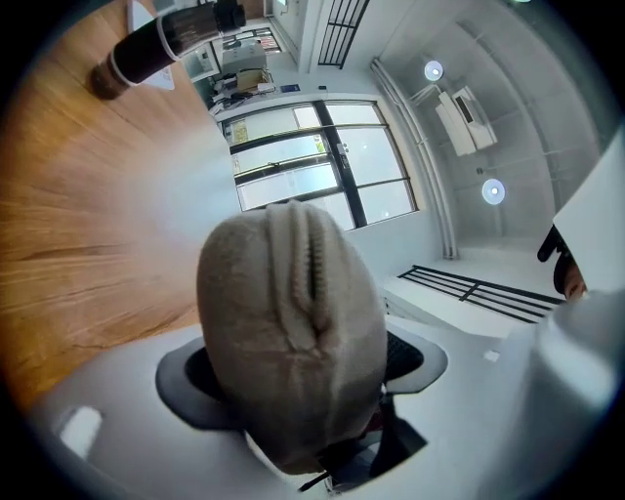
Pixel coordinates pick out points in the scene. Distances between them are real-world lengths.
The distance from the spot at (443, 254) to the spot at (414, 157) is 2.58 meters.
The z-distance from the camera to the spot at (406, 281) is 2.52 meters.
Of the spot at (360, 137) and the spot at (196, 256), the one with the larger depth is the spot at (360, 137).
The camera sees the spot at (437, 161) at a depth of 2.88 meters.
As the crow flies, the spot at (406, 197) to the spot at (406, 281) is 2.16 meters.
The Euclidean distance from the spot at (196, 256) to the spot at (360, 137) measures 4.14 meters.
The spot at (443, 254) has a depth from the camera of 3.08 meters.
